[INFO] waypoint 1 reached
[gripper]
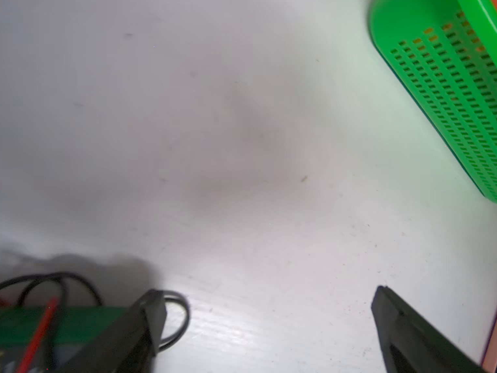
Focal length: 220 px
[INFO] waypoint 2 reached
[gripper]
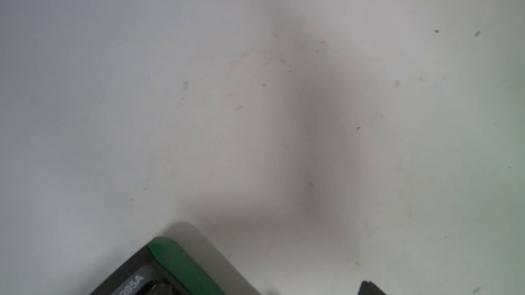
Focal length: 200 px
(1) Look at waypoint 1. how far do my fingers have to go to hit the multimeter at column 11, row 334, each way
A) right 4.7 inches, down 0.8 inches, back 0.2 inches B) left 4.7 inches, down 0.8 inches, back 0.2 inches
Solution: B)
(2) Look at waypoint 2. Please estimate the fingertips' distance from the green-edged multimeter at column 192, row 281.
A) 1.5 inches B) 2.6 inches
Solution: A)
